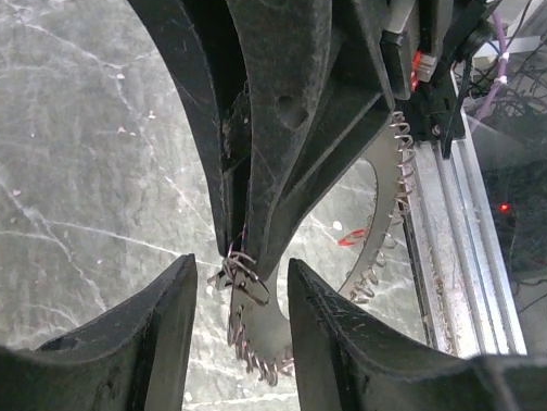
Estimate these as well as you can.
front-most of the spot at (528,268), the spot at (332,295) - the spot at (332,295)
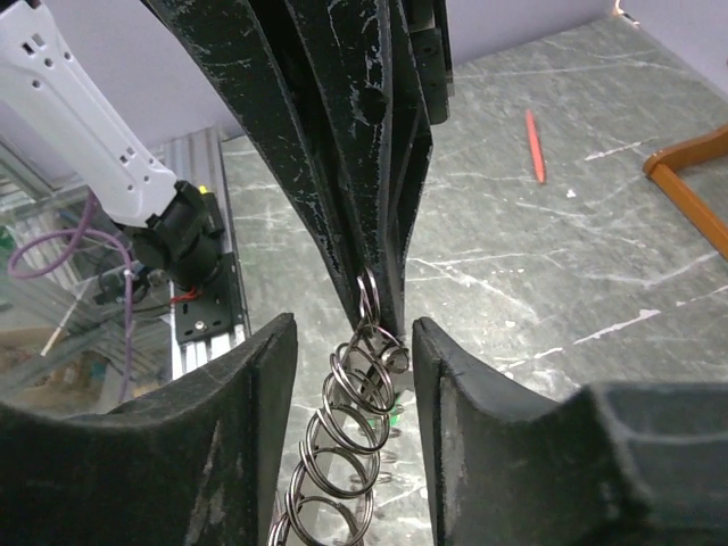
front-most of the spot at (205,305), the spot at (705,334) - the spot at (705,334)
